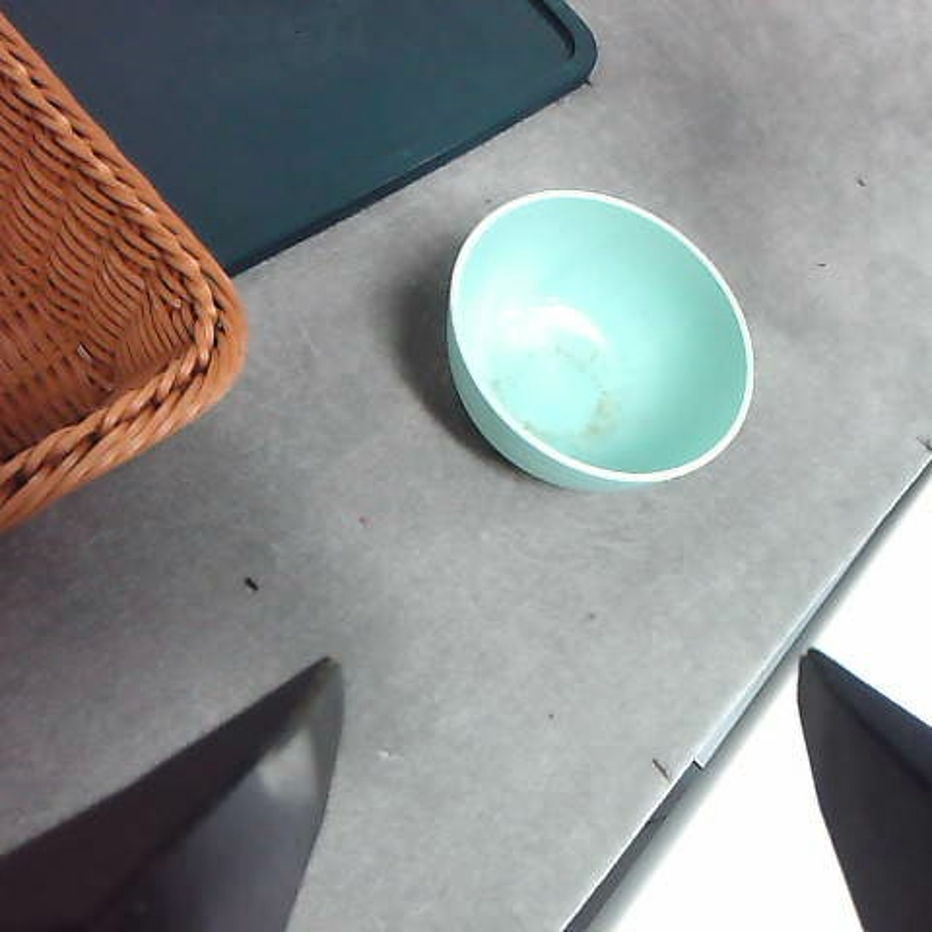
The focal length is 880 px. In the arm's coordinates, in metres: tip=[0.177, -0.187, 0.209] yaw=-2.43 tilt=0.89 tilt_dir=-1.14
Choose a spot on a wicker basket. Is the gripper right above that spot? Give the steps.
Wicker basket: pixel (90, 325)
Spot straight below the gripper: (389, 826)
Gap right in the picture ≈ -0.115 m
Gap up in the picture ≈ 0.147 m
Picture right, in the arm's axes = (cos(yaw), sin(yaw)) = (cos(-2.43), sin(-2.43)) = (-0.757, -0.653)
Picture up, in the arm's axes = (-sin(yaw), cos(yaw)) = (0.653, -0.757)
Move = gap right × picture right + gap up × picture up = -0.115 × (-0.757, -0.653) + 0.147 × (0.653, -0.757) = (0.183, -0.036) m
New position = tip + move = (0.177, -0.187) + (0.183, -0.036) = (0.360, -0.223) m
Distance to move = √(0.183² + (-0.036)²) = 0.187 m
Lined up (within 0.02 m)? 0.187 ≥ 0.02, so no
